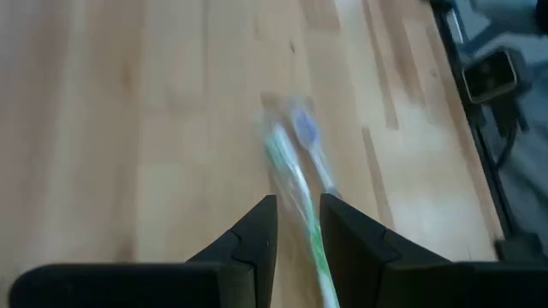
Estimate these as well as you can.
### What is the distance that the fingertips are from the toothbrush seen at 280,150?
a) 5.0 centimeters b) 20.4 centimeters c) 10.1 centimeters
c

